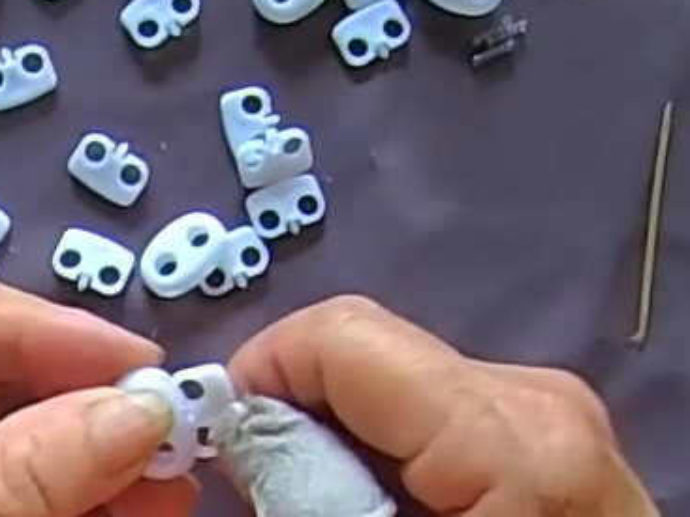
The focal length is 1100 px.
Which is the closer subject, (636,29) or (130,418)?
(130,418)

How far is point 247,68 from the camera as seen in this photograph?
270 mm

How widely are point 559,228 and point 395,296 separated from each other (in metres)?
0.046

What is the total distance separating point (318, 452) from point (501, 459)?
0.034m

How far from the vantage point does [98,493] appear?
20.1 centimetres

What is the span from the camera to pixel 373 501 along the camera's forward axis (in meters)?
0.196

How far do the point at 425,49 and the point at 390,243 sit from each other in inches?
1.95

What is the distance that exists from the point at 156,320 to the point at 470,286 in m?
0.079

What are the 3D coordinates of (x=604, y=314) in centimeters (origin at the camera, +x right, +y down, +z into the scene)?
(6.5, 1.4, 28.6)

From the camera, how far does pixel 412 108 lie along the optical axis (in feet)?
0.911

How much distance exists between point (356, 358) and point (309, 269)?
7.8 centimetres

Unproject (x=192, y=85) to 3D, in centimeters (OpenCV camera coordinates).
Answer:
(-3.7, -4.3, 26.8)

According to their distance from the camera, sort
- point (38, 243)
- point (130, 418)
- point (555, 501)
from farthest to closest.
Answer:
point (38, 243) > point (130, 418) > point (555, 501)

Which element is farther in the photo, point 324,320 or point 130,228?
point 130,228

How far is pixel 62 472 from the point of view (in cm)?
19.2

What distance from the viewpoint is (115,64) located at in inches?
10.41

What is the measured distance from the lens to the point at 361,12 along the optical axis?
0.900 feet

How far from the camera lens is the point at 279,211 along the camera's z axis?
27.1cm

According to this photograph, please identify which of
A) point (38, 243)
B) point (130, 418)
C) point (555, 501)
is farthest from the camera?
point (38, 243)

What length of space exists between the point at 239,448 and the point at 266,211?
0.081m

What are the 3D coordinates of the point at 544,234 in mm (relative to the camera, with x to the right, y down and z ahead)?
(50, -6, 284)

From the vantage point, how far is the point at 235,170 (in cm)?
26.9

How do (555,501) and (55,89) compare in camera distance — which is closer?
(555,501)
